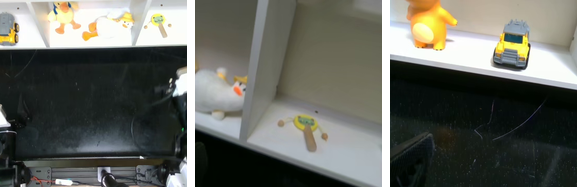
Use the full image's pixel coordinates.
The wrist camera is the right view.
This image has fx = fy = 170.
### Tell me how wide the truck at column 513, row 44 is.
I'd put it at 5.4 cm.

